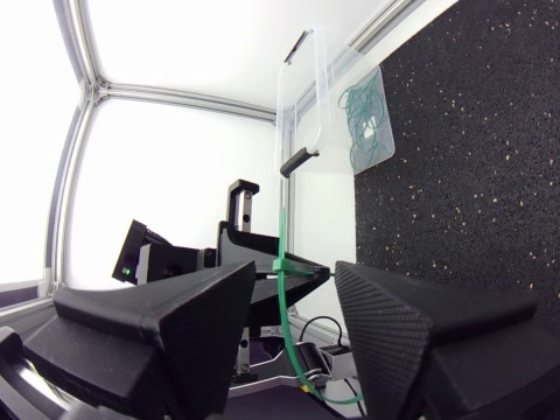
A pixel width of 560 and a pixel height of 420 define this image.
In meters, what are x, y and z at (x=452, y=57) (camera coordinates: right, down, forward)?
(0.279, -0.248, 0.313)

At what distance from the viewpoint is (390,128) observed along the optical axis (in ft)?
1.50

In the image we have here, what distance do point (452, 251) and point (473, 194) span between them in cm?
8.8

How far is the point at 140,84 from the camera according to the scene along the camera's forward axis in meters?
0.76

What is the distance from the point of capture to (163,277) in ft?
0.60

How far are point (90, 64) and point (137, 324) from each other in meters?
0.90

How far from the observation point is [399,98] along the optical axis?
439mm

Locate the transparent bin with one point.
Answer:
(333, 105)

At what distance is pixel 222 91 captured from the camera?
0.84 m

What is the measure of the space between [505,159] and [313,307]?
0.60 metres

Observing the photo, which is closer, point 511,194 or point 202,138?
point 511,194

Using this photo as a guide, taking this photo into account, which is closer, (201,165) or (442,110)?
(442,110)

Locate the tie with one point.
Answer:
[281, 251]

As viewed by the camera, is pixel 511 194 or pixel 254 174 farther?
pixel 254 174

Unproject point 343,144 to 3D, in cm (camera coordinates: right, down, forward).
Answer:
(10.1, -10.5, 40.6)

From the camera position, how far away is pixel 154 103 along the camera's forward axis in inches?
31.90

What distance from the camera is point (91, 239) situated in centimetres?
66.9

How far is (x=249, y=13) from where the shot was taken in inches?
19.87

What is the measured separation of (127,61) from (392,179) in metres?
0.82
